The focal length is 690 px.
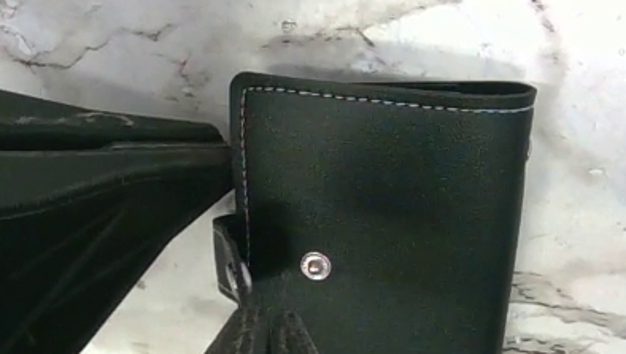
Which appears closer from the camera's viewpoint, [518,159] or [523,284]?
[518,159]

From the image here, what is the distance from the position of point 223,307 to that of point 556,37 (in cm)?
13.4

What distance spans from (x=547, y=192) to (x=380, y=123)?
53 mm

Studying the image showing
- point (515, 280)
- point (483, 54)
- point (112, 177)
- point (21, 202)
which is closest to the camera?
point (21, 202)

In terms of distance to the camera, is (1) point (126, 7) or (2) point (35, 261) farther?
(1) point (126, 7)

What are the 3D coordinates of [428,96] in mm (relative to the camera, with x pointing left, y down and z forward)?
(-27, -19, 168)

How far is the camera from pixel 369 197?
18.1 centimetres

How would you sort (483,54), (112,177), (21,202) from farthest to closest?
(483,54)
(112,177)
(21,202)

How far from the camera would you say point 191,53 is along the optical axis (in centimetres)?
19.6

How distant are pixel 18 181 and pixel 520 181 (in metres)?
0.119

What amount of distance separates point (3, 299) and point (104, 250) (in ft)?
0.091

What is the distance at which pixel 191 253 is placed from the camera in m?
0.226

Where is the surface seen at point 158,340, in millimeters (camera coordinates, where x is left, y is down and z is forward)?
(57, 60, 247)

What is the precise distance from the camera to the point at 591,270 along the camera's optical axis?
0.640 feet

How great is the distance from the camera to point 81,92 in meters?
0.209

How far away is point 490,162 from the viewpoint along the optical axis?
171 mm

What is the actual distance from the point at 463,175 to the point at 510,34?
3.6cm

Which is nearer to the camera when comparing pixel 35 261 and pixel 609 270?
pixel 35 261

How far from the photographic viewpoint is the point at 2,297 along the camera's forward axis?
15.2 centimetres

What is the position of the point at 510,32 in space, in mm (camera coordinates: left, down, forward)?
(-48, -35, 174)

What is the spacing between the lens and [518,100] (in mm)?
167

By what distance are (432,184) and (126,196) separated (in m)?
0.076

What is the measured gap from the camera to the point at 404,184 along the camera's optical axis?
0.177 metres
